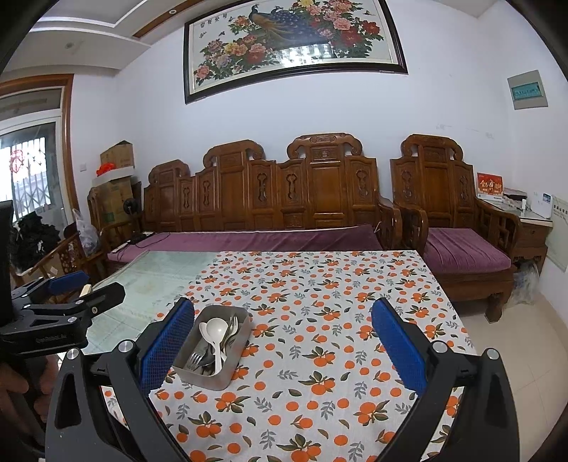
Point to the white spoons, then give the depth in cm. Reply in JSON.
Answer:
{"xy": [216, 329], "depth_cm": 46.9}

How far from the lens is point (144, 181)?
192.0cm

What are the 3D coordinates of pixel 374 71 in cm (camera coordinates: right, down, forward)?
(66.2, -121.4, 112.7)

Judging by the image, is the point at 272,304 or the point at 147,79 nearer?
the point at 272,304

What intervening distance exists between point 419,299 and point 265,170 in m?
1.33

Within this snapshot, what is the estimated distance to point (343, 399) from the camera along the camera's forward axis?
0.30 m

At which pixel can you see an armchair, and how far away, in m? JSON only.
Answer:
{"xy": [458, 227], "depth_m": 1.186}

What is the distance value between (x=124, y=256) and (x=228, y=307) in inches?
53.01

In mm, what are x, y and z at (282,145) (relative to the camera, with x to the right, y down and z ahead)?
(-2, -691, 1497)

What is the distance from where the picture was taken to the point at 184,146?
1.69 metres

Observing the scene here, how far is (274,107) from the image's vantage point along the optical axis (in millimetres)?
1408

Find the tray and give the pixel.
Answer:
(209, 373)

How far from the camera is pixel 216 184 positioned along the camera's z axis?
5.437 feet

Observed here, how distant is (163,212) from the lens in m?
1.85

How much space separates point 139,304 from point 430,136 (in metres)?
1.89

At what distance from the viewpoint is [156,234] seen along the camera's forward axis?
1.80m

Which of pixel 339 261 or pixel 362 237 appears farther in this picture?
pixel 362 237

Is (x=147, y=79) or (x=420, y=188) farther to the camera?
(x=147, y=79)

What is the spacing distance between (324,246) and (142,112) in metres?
2.24

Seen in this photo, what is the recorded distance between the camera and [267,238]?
1.40 metres
